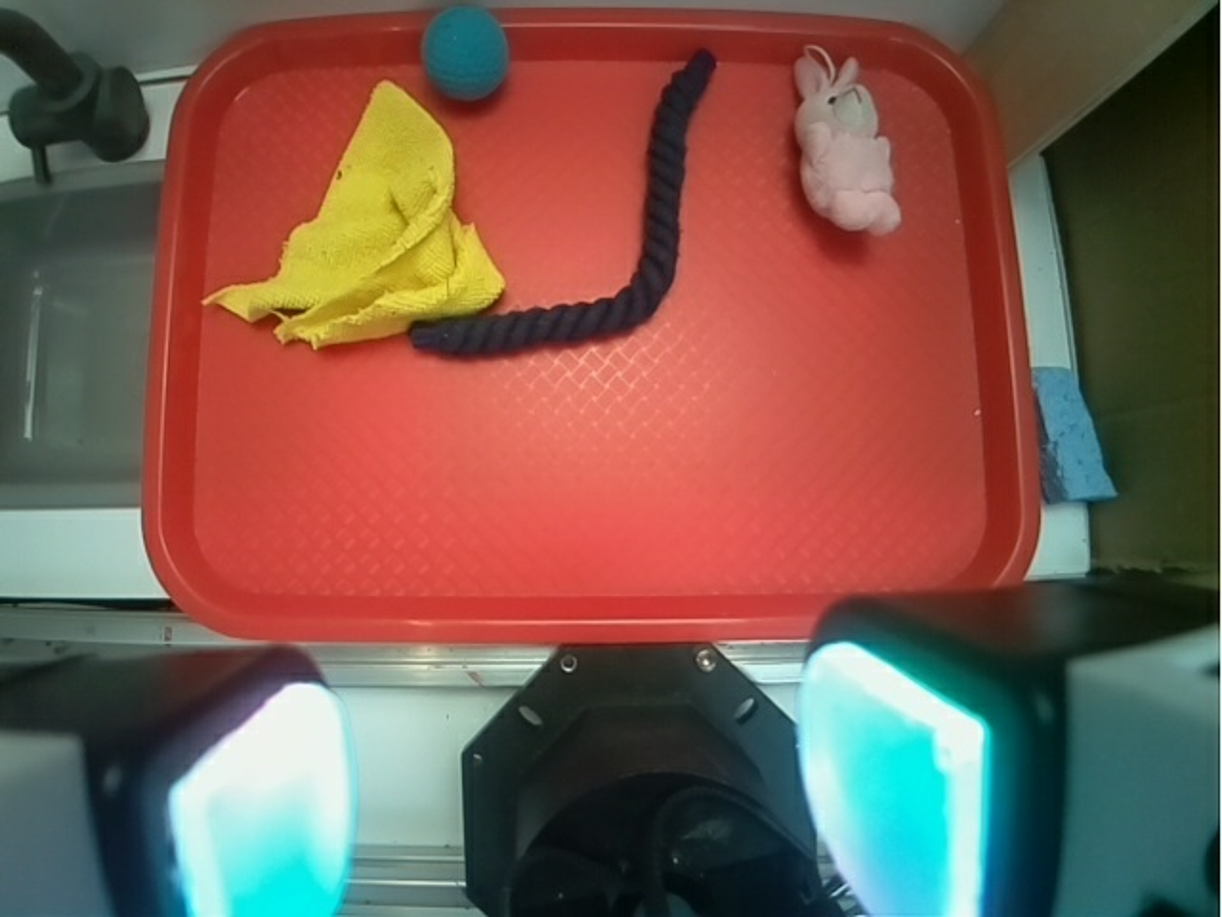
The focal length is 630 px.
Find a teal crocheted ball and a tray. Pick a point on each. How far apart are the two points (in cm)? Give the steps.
Teal crocheted ball: pixel (463, 46), depth ≈ 27.7 cm
Tray: pixel (575, 497), depth ≈ 29.2 cm
Offset across the image ≈ 21.2 cm
Depth offset = 29.2 - 27.7 = 1.5 cm
Total distance = √(offset across the image² + depth offset²) = √(21.2² + 1.5²) = 21.3 cm
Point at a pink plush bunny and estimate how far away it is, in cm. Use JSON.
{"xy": [844, 144], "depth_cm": 27.6}
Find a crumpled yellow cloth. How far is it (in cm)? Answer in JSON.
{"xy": [384, 237], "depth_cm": 28.1}
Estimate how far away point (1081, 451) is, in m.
0.289
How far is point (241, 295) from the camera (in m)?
0.290
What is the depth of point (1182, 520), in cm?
25.3
